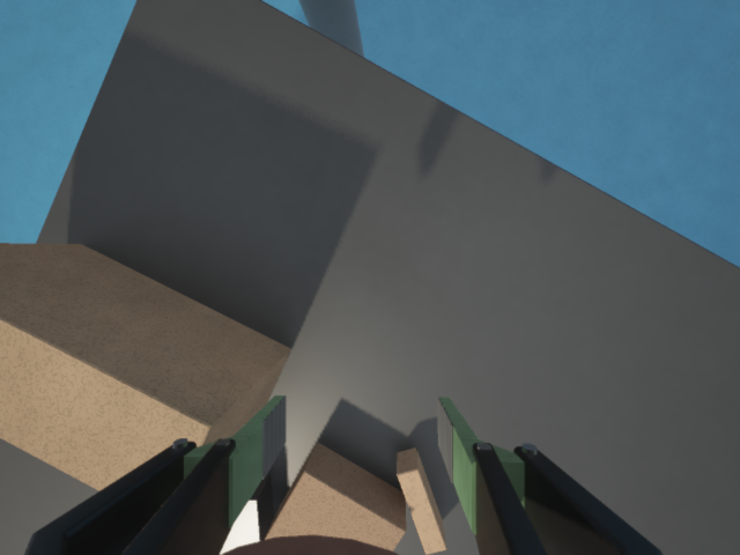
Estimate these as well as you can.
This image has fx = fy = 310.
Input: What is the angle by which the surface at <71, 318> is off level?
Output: 90°.
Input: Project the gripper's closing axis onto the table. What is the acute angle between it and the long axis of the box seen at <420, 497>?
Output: 71°.
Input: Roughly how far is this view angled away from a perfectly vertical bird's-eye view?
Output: 7°.
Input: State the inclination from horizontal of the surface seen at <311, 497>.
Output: 0°.
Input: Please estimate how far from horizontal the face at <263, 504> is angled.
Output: 89°.
